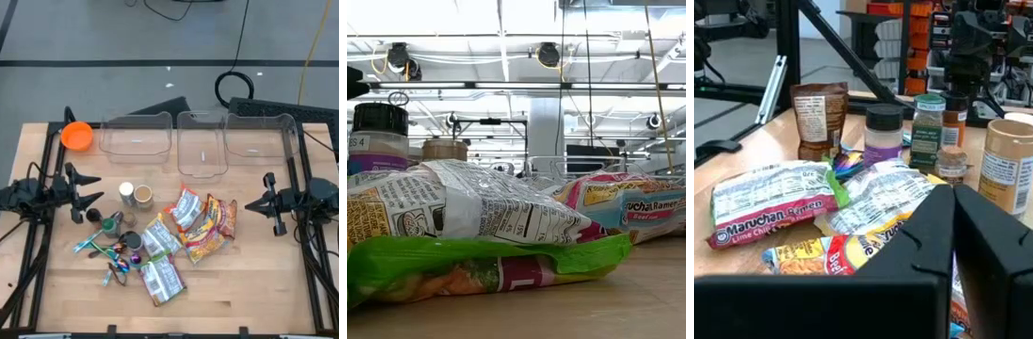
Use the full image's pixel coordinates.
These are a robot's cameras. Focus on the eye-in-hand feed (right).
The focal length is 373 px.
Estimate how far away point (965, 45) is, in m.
0.537
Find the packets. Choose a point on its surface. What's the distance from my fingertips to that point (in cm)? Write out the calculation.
Where the fingertips would meet: pixel (949, 199), depth ≈ 10.9 cm
Packets: pixel (776, 207), depth ≈ 35.4 cm
Forward = object depth − fingertip depth = 35.4 − 10.9 = 24.5 cm
Right of the fingertips ≈ -14.2 cm
Down from the fingertips ≈ 5.0 cm
Distance = √(forward² + right² + down²) = √(24.5² + (-14.2)² + 5.0²) = 28.8 cm
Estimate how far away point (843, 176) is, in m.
0.481
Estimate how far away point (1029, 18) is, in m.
0.572
